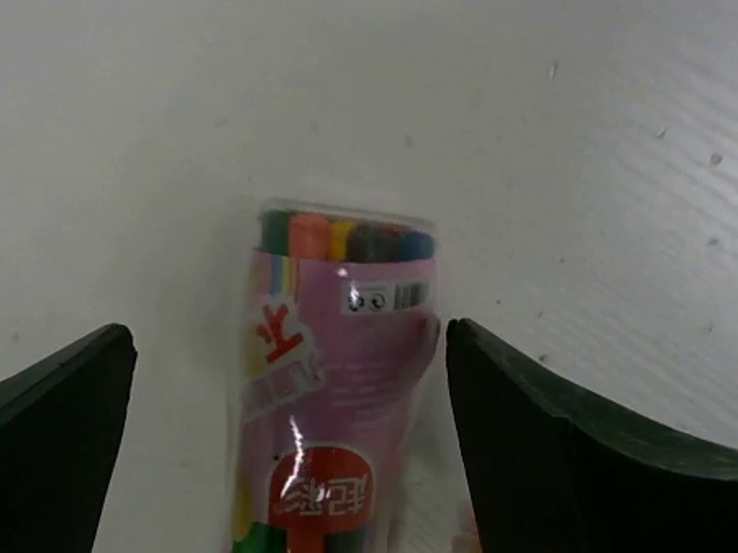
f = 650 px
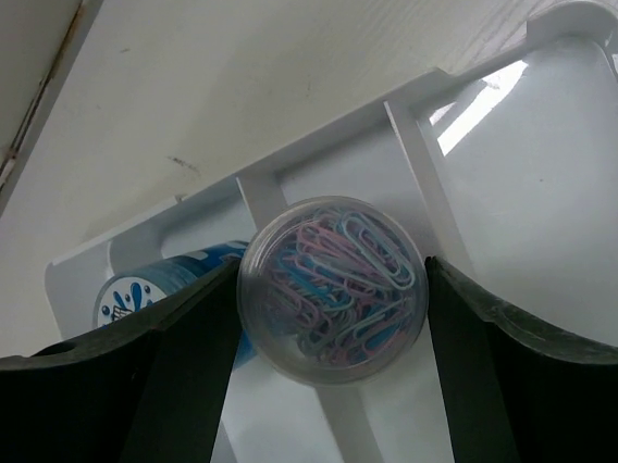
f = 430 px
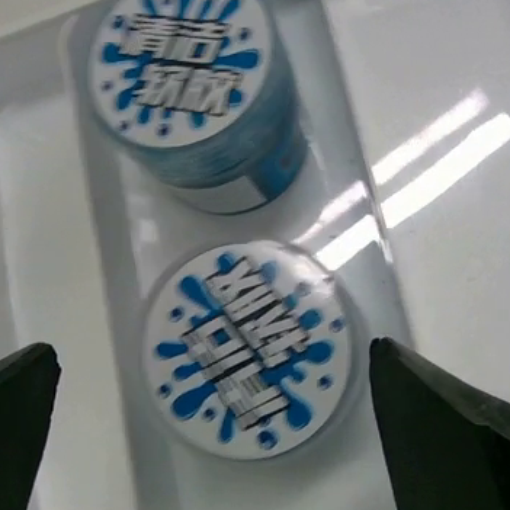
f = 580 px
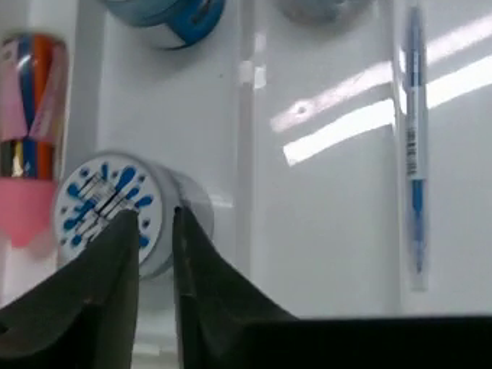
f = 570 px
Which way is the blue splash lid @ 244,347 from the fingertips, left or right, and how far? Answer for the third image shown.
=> 1.0cm right.
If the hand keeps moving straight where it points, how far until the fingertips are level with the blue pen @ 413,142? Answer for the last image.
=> 10.8cm.
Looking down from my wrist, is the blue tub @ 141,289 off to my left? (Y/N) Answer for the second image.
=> Y.
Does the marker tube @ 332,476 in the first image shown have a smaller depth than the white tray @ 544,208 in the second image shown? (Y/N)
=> Y.
